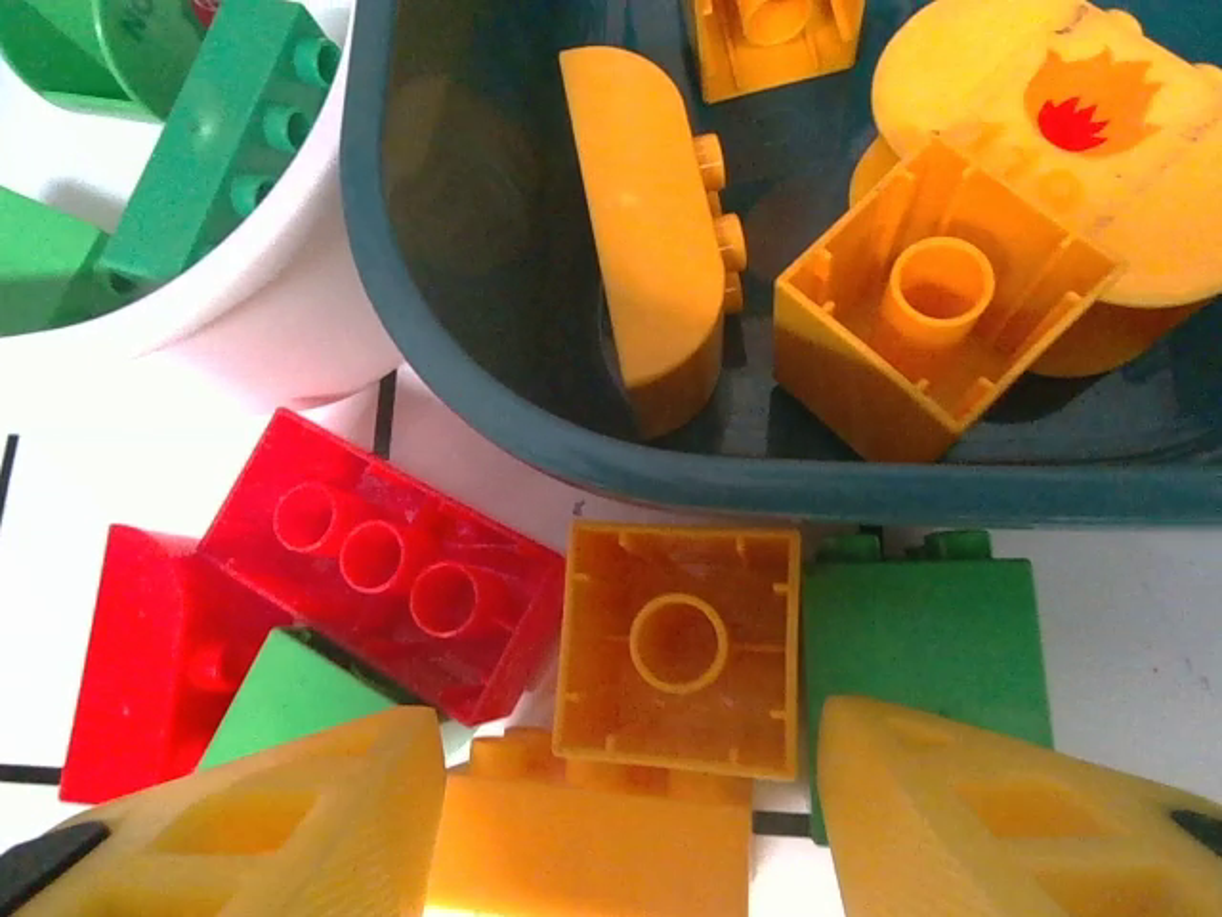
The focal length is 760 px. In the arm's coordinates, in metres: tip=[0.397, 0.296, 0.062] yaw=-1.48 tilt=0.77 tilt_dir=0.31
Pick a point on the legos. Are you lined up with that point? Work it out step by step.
Legos: pixel (678, 652)
Going straight down, the gripper lands at: (636, 741)
Error right in the image ≈ 0.004 m
Error up in the image ≈ 0.012 m
Image right, in the arm's axes = (cos(yaw), sin(yaw)) = (cos(-1.48), sin(-1.48)) = (0.091, -0.996)
Image up, in the arm's axes = (-sin(yaw), cos(yaw)) = (0.996, 0.091)
Move = error right × image right + error up × image up = 0.004 × (0.091, -0.996) + 0.012 × (0.996, 0.091) = (0.012, -0.003) m
Target = tip + move = (0.397, 0.296) + (0.012, -0.003) = (0.409, 0.293) m
Distance to move = √(0.012² + (-0.003)²) = 0.012 m
Lined up (within 0.02 m)? 0.012 < 0.02, so yes
